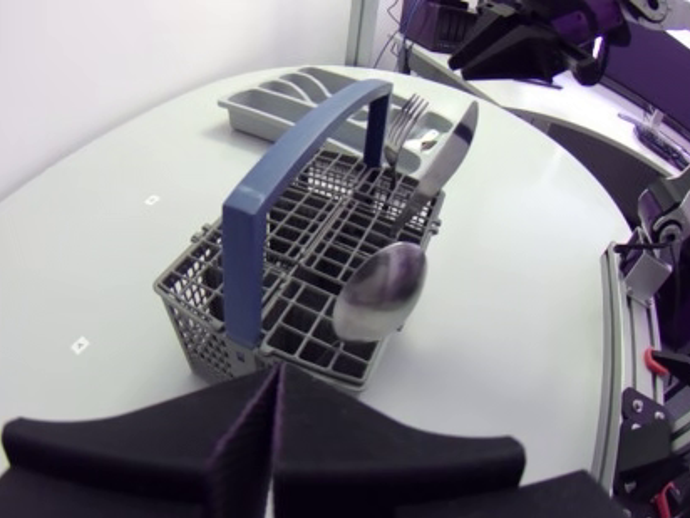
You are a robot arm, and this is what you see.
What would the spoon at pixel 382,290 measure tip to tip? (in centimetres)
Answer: About 5 cm, I think.
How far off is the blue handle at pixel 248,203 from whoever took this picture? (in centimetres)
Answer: 15 cm.
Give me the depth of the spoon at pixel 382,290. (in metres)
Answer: It's 0.15 m away.
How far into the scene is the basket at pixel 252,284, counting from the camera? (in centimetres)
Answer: 17 cm from the camera.
